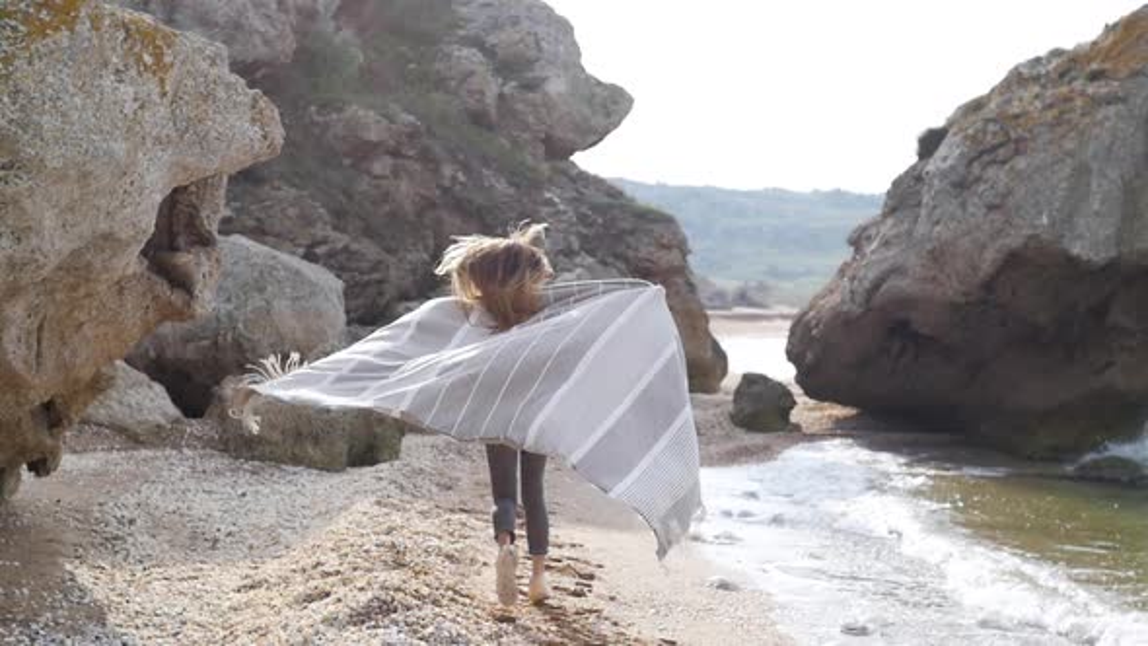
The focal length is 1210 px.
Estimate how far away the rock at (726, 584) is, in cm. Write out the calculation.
Edges: (709, 581), (739, 588)
Physical size ≈ 20.0 cm
Size in the image = √((739 - 709)² + (588 - 581)²) = 31 px
Distance from the camera = focal length · physical size / size in the image = 1210 · 20.0 / 31 = 780.6 cm
